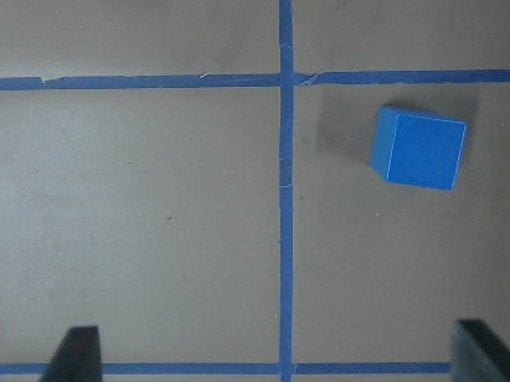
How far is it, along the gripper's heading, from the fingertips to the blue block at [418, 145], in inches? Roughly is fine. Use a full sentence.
Measured along the approach axis, the fingertips are short of the blue block at [418, 145] by 9 inches.
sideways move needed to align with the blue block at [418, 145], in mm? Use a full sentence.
The lateral move that lines the hand up with the blue block at [418, 145] is 117 millimeters right.
